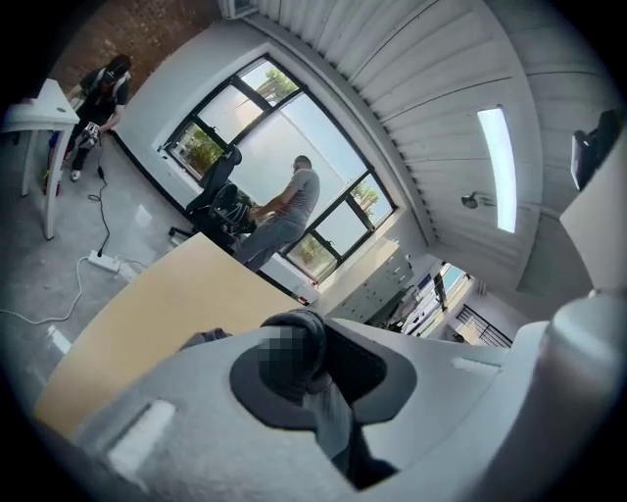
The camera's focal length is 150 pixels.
Operator: Give the range difference of the point at 401,243 relative to the point at 196,292. (Unit: feet) A rough figure will do. Answer in JSON.
Robot: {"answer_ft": 7}
Operator: Give the range difference of the point at 376,203 relative to the point at 239,240. (Unit: feet) A rough figure will do. Answer in JSON.
Robot: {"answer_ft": 4}
Operator: Give the range difference of the point at 260,270 relative to the person @ 290,211. (Unit: feet) A rough figure will do. Answer in JSON.
Robot: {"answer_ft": 3}
Operator: Tell me how far it is between the person @ 290,211 and the point at 239,240. (Unit: feet) A rough figure will do. Answer in JSON.
Robot: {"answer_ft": 2}
